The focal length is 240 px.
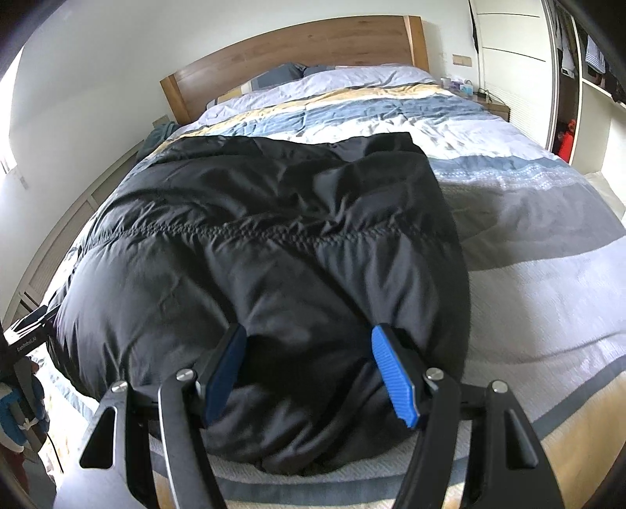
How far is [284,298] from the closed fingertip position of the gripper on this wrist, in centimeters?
2.3

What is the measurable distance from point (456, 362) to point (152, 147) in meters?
1.898

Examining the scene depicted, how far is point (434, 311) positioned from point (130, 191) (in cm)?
26.9

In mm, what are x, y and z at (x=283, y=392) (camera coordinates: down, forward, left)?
(63, 104, 13)

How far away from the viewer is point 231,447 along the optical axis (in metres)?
0.093

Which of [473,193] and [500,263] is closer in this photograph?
[500,263]

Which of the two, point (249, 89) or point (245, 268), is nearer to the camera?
point (245, 268)

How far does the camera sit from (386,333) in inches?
4.04

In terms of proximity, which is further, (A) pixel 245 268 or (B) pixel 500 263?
(B) pixel 500 263

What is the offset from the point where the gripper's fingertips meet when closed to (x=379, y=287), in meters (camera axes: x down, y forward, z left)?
(-0.023, 0.000, -0.037)

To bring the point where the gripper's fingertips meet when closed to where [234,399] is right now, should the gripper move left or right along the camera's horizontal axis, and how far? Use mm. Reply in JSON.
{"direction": "left", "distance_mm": 39}

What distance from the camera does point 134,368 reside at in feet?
0.348

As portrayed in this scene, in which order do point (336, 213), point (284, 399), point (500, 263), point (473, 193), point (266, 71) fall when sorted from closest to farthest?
point (284, 399) → point (336, 213) → point (500, 263) → point (473, 193) → point (266, 71)

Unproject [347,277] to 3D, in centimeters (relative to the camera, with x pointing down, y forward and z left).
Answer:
(0.8, 13.7, -2.1)

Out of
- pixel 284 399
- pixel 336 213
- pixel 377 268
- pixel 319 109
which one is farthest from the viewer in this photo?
pixel 319 109

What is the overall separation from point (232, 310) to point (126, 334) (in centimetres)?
7.7

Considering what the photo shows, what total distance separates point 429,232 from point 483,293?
0.115 meters

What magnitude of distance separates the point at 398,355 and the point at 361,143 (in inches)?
8.76

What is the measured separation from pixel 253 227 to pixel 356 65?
5.272 ft

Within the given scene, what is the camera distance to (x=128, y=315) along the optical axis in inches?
4.78

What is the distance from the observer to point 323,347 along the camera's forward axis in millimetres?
116

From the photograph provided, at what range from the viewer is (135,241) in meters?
0.150

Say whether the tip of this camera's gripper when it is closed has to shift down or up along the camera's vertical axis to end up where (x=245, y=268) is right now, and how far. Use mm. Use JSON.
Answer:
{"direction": "up", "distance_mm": 34}

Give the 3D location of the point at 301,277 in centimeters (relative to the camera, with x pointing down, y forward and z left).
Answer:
(0.8, 13.6, 0.5)

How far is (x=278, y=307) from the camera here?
4.99 inches

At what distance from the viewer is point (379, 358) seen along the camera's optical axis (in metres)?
0.102

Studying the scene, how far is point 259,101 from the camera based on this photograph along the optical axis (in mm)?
1078
